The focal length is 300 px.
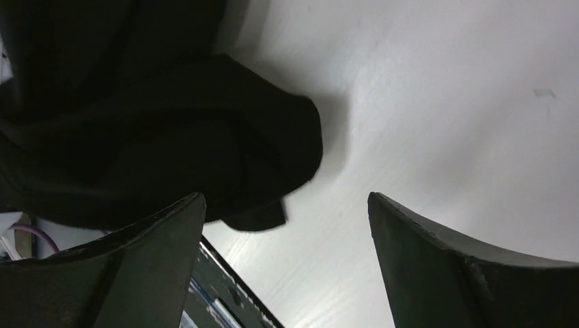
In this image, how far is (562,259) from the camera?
0.607 feet

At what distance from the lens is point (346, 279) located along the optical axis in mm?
267

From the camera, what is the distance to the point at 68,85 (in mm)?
197

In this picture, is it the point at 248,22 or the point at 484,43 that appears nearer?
the point at 484,43

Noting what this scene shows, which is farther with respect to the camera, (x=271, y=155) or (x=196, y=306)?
(x=196, y=306)

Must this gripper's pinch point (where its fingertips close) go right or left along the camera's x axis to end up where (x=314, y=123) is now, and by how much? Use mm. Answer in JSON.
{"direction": "right", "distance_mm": 23}

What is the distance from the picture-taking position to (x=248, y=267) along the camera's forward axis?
32.7cm

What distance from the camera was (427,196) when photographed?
0.217 meters

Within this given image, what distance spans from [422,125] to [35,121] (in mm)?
260

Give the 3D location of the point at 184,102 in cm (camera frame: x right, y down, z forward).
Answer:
(-7.6, -4.5, 21.5)

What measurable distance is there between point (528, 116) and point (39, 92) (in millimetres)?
308

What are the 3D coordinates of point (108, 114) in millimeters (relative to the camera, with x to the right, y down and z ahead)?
(-123, -35, 201)

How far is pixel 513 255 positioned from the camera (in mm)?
74

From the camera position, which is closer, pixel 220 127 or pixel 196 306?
pixel 220 127

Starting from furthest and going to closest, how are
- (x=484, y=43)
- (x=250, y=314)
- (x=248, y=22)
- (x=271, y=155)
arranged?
(x=250, y=314), (x=248, y=22), (x=271, y=155), (x=484, y=43)

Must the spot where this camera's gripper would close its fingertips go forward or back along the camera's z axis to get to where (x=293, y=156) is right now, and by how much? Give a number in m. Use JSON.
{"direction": "forward", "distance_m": 0.087}

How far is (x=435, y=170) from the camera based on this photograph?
211mm

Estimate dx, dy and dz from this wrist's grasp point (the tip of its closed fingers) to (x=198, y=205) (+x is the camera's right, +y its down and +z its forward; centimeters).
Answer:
(-4.1, 0.2, -1.1)

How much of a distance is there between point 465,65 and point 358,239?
0.153m

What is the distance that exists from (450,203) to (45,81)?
0.939 ft

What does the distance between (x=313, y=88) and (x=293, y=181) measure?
7.8cm

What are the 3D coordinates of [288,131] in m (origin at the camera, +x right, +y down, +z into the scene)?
(0.000, -0.026, 0.232)

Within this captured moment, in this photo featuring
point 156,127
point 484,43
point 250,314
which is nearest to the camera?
point 484,43

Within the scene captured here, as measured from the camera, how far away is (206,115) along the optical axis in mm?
222

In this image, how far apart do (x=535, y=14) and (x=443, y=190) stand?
11.7 cm

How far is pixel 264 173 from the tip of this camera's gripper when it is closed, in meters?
0.092

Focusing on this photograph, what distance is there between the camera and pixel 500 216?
0.197 m
